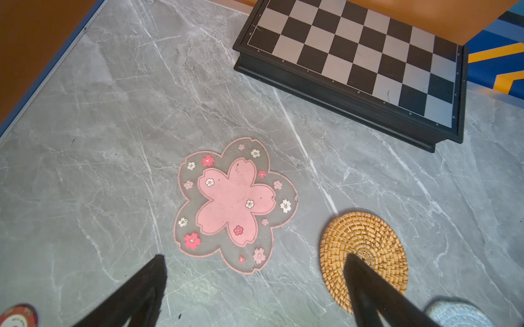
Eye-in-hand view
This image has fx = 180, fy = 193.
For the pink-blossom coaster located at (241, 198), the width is 145 mm.
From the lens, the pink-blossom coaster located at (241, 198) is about 231 mm away.
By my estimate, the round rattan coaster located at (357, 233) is 225 mm from the camera.
